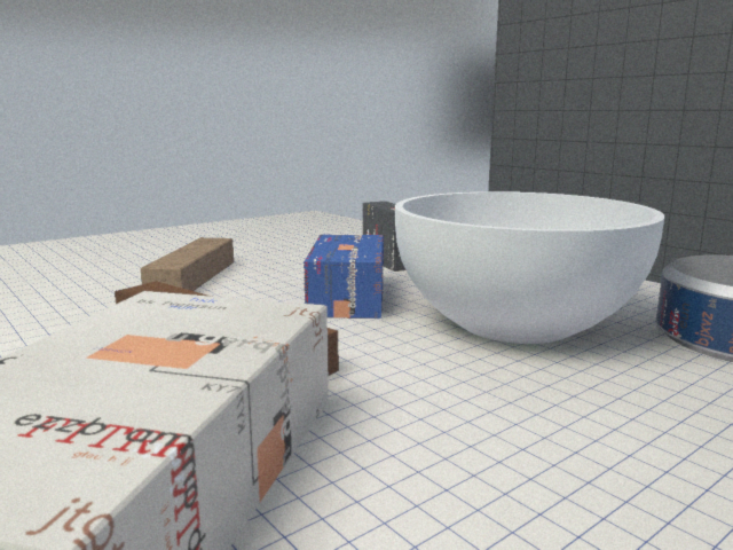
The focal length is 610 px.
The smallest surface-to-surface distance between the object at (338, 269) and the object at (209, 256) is 0.08 m.
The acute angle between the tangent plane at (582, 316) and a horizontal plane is 53 deg.
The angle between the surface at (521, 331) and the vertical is 49 deg.
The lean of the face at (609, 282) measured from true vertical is 15 deg.
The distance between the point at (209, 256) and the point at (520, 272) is 0.23 m.
